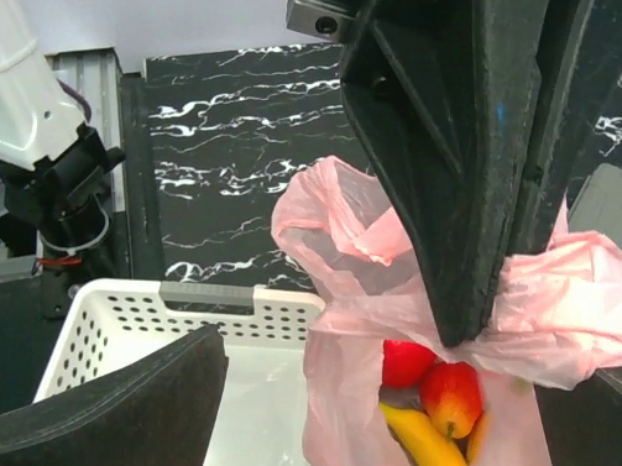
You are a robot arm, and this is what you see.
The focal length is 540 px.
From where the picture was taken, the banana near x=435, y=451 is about 43.1cm away.
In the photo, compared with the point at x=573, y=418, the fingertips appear higher.
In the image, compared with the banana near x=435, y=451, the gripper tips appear higher.
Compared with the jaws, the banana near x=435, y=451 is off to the right.
